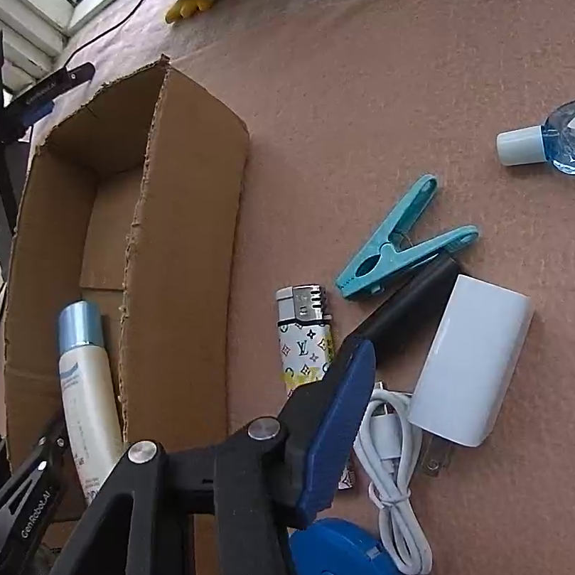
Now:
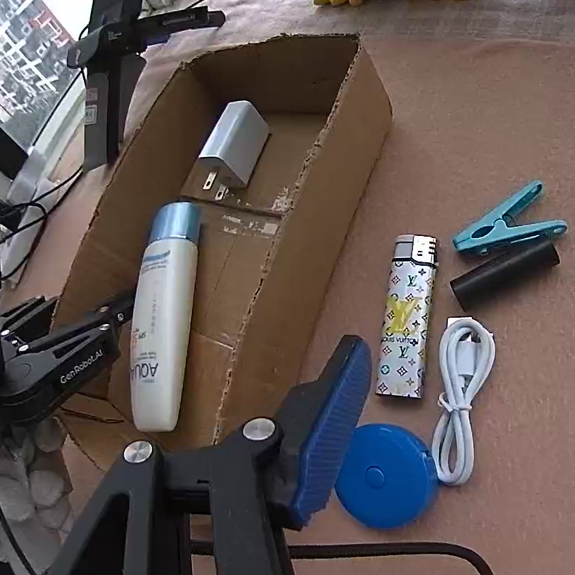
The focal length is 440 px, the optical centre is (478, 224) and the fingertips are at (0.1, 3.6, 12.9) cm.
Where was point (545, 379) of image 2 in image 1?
[495, 440]
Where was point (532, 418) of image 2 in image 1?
[490, 487]
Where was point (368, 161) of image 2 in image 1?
[229, 201]
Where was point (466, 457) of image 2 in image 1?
[420, 550]
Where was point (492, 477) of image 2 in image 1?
[462, 558]
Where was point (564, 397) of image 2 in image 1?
[524, 456]
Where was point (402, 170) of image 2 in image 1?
[271, 200]
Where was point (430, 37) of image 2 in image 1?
[282, 20]
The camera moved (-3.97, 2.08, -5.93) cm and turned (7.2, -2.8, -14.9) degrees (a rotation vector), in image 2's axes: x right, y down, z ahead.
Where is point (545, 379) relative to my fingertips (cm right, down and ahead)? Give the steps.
Match in image 1: (495, 440)
Lens distortion: large, but it mostly cancels out here
Without the rotation = (495, 440) rotated by (-7.2, 2.8, 14.9) degrees = (451, 513)
Shift in y = 513 − 379 = 134 px
Pixels from centre = 513 − 224 = 289 px
Depth = (focal length × move down − pixels from centre × move ahead) / shift = (440 × 2.08 − 289 × (-5.93)) / 134 = (915.2 − (-1713.77)) / 134 = 2628.97 / 134 = 19.6 cm
Right of the camera ≈ 3.1 cm
Down from the camera ≈ 7.3 cm
From the fingertips = (right, down, depth) − fingertips = (3.1, 7.3, 19.6) − (0.1, 3.6, 12.9) = (3.0, 3.7, 6.7) cm
Would the fingertips close on that exact spot? no
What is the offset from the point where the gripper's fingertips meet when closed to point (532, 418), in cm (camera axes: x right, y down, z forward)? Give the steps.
Match in image 1: (490, 487)
Lens distortion: too large to triangulate
Estimated depth ≈ 18.2 cm
Right of the camera ≈ 2.4 cm
Down from the camera ≈ 8.6 cm
From the fingertips = (right, down, depth) − fingertips = (2.4, 8.6, 18.2) − (0.1, 3.6, 12.9) = (2.3, 5.0, 5.3) cm
Would the fingertips close on that exact spot? no
